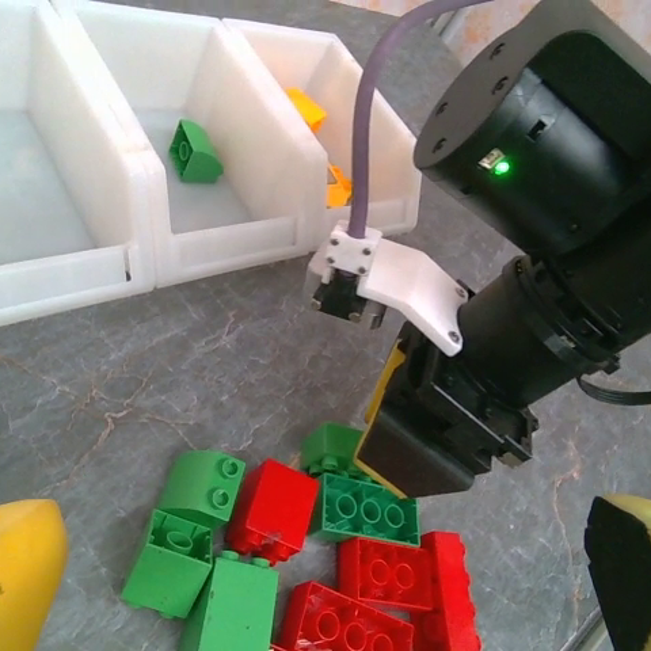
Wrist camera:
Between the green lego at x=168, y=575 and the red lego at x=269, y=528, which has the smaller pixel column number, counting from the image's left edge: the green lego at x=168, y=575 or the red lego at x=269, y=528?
the green lego
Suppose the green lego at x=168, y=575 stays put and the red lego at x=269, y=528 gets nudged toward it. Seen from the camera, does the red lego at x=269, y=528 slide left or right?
left
